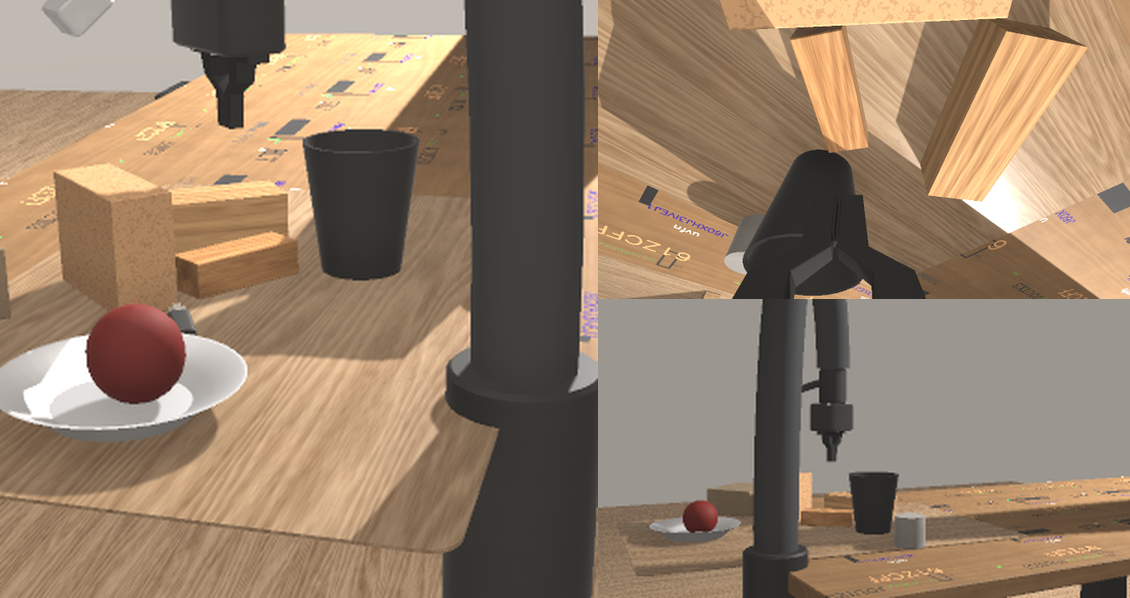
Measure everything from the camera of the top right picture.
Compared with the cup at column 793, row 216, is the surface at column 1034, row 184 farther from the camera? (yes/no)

yes

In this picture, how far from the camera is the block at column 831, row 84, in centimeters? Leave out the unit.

18.3

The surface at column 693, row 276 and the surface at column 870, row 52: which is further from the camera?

surface at column 693, row 276

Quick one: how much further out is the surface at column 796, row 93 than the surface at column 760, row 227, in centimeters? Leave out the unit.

2.9

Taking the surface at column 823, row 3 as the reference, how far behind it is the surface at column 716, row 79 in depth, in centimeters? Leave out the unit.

10.9

